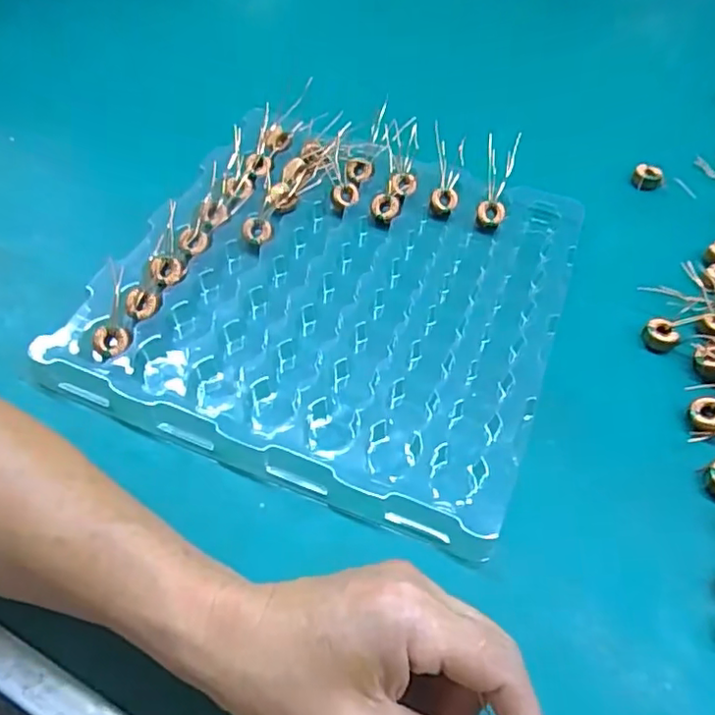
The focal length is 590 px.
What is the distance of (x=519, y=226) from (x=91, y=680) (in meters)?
0.39

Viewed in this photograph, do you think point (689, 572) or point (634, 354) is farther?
point (634, 354)

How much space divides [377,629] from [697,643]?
0.601 ft

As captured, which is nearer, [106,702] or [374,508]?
[106,702]

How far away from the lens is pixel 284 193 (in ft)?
1.44

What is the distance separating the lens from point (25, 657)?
0.27 m

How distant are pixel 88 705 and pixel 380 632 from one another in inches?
5.72

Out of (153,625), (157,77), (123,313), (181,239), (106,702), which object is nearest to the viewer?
(153,625)

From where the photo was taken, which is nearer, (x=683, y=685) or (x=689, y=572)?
(x=683, y=685)

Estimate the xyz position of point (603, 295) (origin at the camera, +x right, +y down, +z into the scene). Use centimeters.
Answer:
(17.2, -4.4, 41.3)

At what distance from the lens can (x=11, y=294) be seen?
0.40 m

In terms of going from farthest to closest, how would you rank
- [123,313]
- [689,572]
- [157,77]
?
[157,77] → [123,313] → [689,572]

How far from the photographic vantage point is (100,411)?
13.79 inches

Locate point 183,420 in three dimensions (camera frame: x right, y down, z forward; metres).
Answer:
(-0.100, 0.036, 0.338)

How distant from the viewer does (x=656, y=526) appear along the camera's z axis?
327mm

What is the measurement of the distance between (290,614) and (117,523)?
0.09 metres

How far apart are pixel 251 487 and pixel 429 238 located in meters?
0.23

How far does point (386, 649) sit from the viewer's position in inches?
8.39

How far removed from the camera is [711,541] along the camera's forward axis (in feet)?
1.05

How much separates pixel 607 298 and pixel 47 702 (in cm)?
39.7

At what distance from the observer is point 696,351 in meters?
0.38

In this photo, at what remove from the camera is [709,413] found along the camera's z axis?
0.35 m

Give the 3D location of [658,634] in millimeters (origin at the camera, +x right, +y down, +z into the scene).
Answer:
(150, 138, 294)
